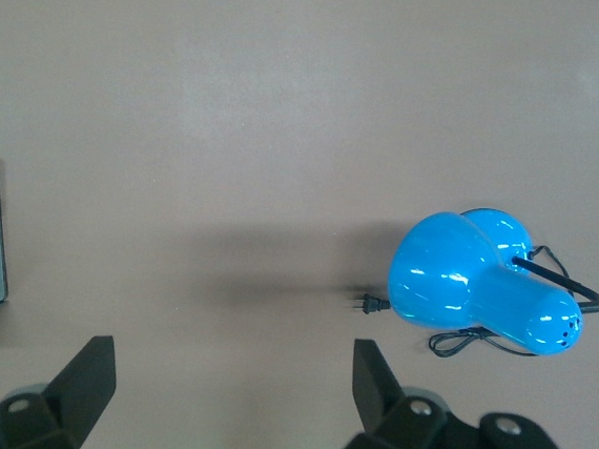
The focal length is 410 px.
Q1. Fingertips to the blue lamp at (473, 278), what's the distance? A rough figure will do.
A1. roughly 10 inches

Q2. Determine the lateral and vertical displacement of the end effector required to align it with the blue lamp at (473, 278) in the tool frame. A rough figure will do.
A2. right by 7 inches, down by 1 inch

